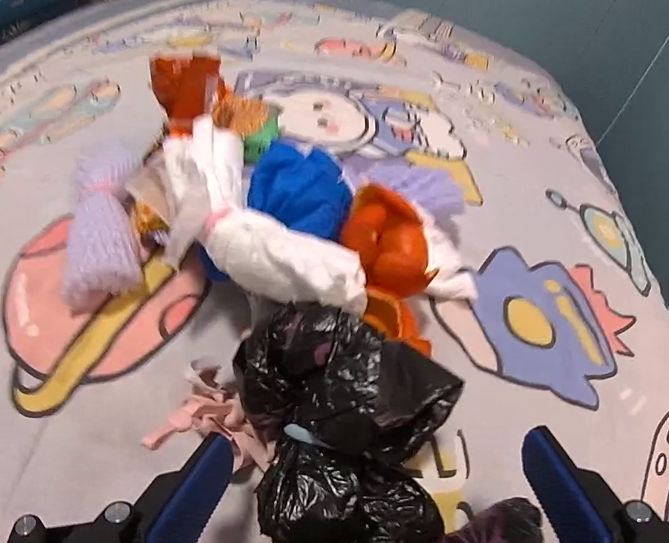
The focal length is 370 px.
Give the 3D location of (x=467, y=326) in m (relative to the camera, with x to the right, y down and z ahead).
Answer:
(0.083, 0.033, 0.221)

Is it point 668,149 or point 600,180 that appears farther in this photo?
point 668,149

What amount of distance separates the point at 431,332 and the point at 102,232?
200mm

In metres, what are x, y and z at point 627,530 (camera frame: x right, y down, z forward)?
(0.063, 0.054, 0.047)

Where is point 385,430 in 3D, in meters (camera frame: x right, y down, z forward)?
(0.017, 0.054, 0.119)

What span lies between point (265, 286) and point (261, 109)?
20.3 cm

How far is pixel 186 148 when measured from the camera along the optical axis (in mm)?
183

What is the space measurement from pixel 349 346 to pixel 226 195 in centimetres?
10.0

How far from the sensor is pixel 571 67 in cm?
114.7

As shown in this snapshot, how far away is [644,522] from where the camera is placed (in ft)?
0.15

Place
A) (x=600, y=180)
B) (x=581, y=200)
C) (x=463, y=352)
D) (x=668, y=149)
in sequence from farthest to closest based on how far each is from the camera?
(x=668, y=149) → (x=600, y=180) → (x=581, y=200) → (x=463, y=352)

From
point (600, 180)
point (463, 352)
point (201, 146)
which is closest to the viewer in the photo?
point (201, 146)

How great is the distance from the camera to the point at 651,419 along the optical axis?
0.20m

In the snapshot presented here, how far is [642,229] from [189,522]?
1242 mm

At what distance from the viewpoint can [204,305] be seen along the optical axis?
19.6cm

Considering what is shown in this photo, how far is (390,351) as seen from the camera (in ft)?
0.43

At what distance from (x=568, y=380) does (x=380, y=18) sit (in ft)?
3.48

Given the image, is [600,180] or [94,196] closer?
[94,196]

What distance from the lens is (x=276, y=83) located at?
41.6cm

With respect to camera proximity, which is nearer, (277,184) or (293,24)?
(277,184)

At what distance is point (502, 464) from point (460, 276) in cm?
11.9

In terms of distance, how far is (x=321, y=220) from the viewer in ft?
0.64

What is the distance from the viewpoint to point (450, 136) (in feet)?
1.31
